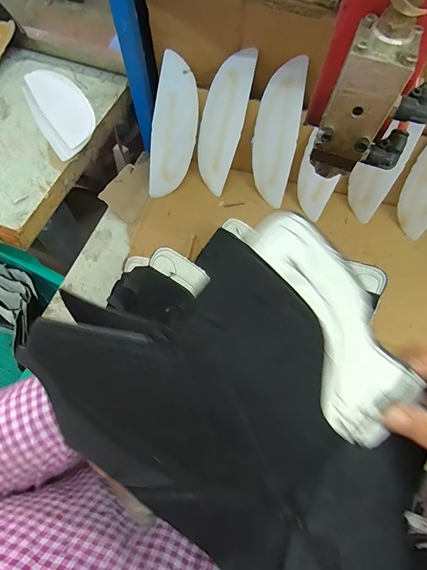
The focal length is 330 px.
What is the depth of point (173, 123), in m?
0.554
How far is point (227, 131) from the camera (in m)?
0.542
